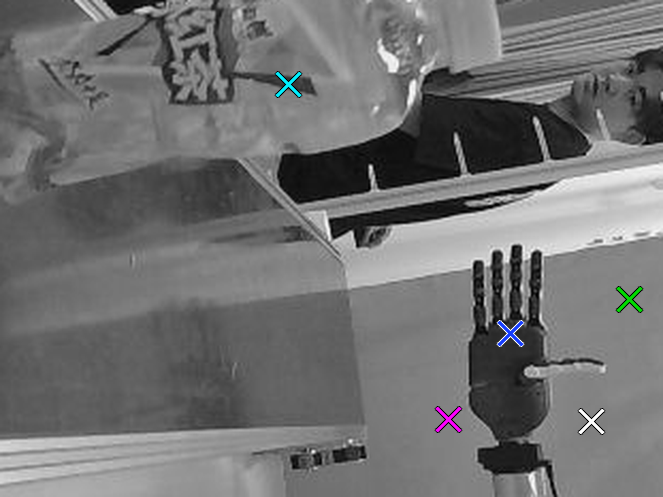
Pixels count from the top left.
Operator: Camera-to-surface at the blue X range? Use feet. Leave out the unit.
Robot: 4.7
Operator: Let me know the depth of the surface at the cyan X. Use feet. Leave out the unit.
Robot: 1.0
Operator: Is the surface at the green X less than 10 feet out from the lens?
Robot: yes
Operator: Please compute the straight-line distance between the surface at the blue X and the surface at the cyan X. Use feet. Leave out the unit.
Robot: 3.8
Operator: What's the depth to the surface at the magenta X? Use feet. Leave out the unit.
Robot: 5.9
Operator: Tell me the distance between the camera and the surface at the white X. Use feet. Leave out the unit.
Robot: 5.7
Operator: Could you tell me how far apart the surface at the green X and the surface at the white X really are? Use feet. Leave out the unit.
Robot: 0.7
